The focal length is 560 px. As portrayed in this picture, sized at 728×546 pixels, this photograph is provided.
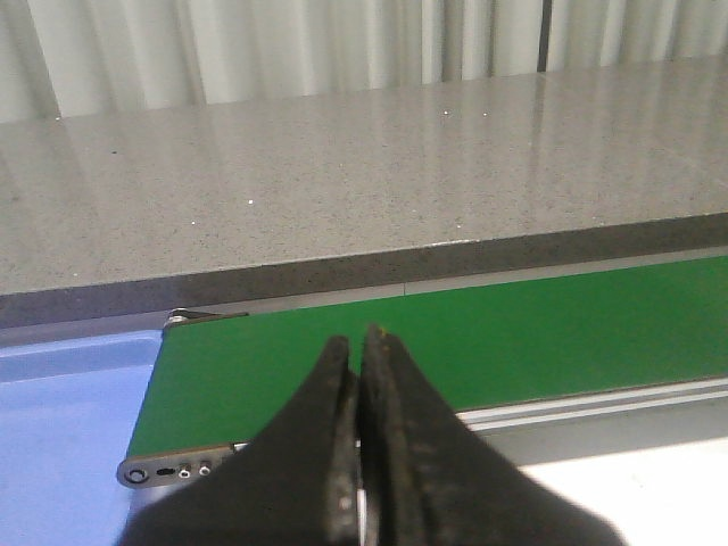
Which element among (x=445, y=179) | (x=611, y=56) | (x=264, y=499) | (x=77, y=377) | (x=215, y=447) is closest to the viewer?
(x=264, y=499)

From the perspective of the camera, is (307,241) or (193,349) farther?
(307,241)

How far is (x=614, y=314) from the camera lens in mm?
485

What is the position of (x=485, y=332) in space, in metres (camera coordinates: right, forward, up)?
(0.103, 0.477, -0.073)

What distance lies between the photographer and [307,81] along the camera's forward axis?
1.12m

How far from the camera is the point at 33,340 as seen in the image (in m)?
0.58

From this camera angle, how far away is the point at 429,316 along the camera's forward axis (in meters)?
0.50

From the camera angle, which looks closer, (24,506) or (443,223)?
(24,506)

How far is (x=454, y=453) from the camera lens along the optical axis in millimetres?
74

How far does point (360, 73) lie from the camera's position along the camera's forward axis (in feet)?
3.77

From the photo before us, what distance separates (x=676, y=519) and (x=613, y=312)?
164mm

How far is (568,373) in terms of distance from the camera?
1.404ft

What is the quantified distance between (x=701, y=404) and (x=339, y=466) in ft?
1.46

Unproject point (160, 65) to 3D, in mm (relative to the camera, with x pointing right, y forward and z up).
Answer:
(-397, 1093, 355)

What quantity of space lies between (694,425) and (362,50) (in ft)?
2.94

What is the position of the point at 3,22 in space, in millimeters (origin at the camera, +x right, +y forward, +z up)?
(-658, 1022, 411)

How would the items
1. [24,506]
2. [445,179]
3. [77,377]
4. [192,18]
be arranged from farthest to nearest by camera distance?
[192,18], [445,179], [77,377], [24,506]

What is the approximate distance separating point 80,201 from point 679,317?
2.277ft

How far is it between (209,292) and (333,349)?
18.62 inches

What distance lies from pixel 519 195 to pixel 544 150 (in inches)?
5.96

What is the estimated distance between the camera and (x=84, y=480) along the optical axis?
0.46 meters

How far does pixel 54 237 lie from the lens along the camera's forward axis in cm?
64.3

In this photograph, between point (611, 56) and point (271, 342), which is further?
point (611, 56)
